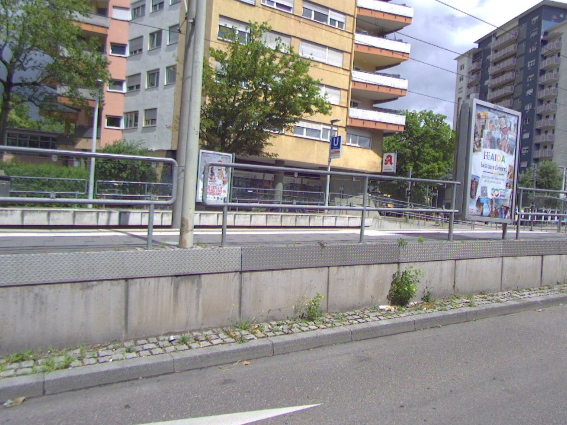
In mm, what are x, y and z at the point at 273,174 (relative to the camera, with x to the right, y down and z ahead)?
(-683, -2678, 31303)

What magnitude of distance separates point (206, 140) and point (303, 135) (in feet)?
24.3

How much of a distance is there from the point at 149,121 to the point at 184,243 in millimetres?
29175

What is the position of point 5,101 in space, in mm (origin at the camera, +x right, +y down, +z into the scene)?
(-16316, -6286, 25139)

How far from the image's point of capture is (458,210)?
673cm

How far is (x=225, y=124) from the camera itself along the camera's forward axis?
27.3 m

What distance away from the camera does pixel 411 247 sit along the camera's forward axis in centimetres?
610

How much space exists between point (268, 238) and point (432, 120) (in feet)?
133

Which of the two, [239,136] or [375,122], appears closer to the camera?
[239,136]

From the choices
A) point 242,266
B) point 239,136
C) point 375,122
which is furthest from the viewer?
point 375,122

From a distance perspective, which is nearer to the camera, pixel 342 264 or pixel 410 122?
pixel 342 264

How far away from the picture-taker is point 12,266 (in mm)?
3650

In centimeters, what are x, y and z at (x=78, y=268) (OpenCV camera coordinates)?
(-185, 48, 388)

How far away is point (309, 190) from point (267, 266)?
105 ft

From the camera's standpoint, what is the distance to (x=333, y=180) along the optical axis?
34.0 m

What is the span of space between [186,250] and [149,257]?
14.9 inches

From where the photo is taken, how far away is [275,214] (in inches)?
591

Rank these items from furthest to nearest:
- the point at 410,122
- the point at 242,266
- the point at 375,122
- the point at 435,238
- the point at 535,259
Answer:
the point at 410,122 → the point at 375,122 → the point at 535,259 → the point at 435,238 → the point at 242,266

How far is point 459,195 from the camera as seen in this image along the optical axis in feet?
22.1

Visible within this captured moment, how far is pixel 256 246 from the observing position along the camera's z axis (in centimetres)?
479

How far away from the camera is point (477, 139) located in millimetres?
6858

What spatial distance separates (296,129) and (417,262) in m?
26.0

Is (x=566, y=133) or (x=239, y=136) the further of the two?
(x=566, y=133)
